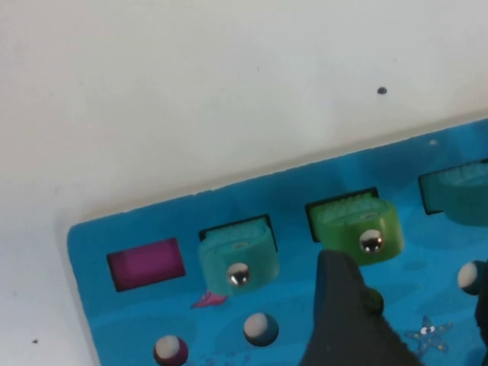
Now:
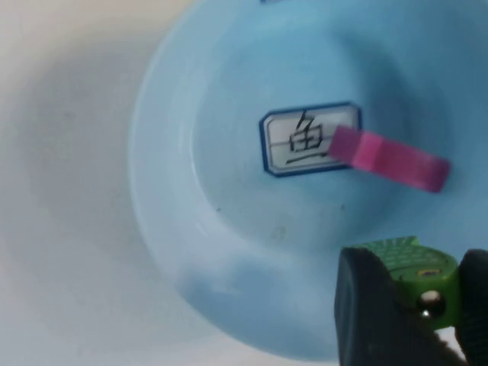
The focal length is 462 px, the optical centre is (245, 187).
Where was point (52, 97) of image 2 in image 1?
out of view
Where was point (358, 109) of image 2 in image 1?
out of view
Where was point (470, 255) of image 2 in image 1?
on the gripper
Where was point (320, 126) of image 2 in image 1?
out of view
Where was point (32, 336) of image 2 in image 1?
out of view
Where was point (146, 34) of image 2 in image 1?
out of view
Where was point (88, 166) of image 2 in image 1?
out of view
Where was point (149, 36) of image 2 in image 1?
out of view
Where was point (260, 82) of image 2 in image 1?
out of view
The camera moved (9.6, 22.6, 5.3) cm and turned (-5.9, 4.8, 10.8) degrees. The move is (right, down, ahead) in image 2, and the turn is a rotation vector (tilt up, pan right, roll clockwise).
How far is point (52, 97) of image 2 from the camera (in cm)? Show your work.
Same point in image 1: out of view, so can't triangulate
Depth ≈ 16.7 cm
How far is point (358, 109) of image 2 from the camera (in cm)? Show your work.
Same point in image 1: out of view, so can't triangulate
Depth ≈ 17.4 cm
